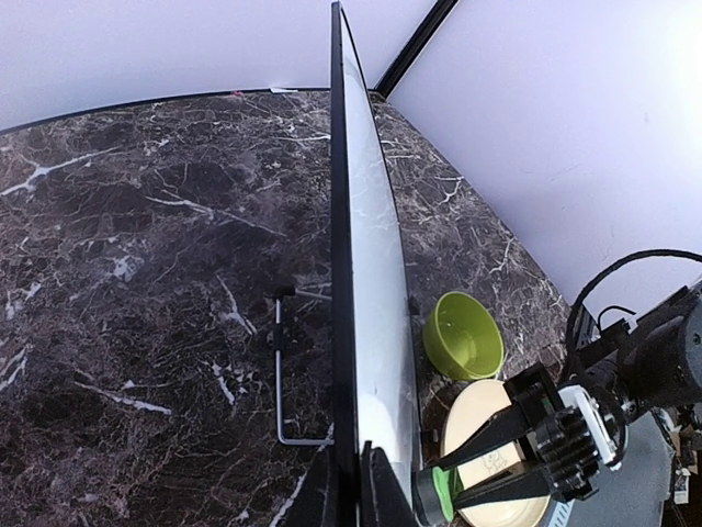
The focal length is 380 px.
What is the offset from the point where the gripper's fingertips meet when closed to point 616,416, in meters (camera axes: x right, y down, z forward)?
(0.178, 0.045, 0.094)

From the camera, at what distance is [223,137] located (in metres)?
0.484

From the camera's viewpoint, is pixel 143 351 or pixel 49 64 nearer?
pixel 143 351

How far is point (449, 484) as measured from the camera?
20.8cm

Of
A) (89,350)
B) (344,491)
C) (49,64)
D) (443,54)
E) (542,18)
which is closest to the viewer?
(344,491)

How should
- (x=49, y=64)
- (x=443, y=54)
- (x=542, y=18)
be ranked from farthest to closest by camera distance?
1. (x=443, y=54)
2. (x=542, y=18)
3. (x=49, y=64)

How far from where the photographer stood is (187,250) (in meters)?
0.361

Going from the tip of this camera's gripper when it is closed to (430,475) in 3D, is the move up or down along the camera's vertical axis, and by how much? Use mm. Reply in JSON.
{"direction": "down", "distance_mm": 75}

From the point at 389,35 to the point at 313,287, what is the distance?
652 millimetres

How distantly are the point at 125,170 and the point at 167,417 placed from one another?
276 mm

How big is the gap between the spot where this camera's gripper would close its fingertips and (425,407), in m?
0.323

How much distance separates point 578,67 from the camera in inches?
23.54

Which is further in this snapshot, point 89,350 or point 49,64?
point 49,64

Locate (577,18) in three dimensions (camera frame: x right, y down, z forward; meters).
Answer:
(0.489, -0.510, 0.554)

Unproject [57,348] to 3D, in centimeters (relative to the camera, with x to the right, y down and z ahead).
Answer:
(-23.3, 6.8, 24.3)

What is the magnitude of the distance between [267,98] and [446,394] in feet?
1.754

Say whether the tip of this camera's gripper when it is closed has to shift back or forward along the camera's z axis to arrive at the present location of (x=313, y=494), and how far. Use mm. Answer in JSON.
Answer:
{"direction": "back", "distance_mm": 24}

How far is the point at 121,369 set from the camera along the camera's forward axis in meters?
0.265

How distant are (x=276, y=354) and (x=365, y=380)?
25.3 cm

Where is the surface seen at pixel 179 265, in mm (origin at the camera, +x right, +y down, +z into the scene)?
(-159, 0, 347)

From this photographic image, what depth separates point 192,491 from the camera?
0.239 metres

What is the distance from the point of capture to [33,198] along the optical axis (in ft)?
0.966

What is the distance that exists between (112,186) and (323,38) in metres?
0.481

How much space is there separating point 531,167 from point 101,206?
808 mm

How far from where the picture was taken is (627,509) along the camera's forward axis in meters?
0.447

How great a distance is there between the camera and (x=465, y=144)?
2.756ft

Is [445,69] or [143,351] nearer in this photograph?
[143,351]
